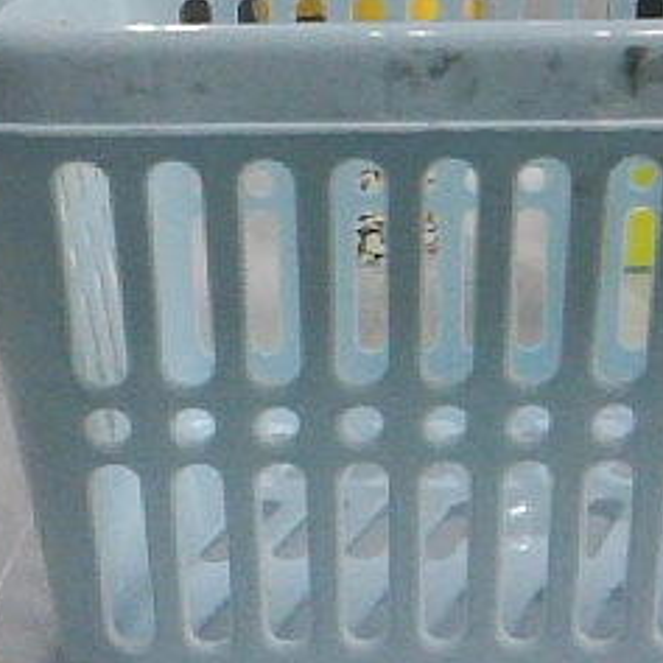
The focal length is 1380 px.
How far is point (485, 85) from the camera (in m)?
0.255
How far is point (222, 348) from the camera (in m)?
0.301
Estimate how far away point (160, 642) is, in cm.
33.8
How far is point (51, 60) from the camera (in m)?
0.253
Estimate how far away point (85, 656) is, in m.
0.345
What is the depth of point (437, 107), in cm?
25.7
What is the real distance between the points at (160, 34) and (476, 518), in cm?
13.5
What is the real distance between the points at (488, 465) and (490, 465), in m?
0.001
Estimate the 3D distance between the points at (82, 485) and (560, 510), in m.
0.111
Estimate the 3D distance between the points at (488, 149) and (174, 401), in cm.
9.0
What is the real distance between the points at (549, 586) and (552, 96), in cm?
12.9
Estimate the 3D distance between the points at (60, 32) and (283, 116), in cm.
4.3
